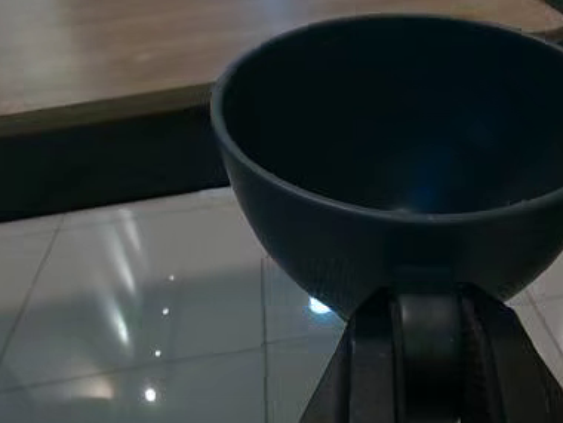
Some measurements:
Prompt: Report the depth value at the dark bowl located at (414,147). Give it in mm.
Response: I'd estimate 168 mm.

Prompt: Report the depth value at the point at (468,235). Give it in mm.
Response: I'd estimate 97 mm.

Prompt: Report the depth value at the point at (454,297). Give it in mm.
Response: I'd estimate 94 mm.

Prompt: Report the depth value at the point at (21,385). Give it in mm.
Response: I'd estimate 1141 mm.

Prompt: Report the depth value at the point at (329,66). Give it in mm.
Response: I'd estimate 156 mm.

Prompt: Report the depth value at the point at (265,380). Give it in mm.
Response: I'd estimate 1050 mm.

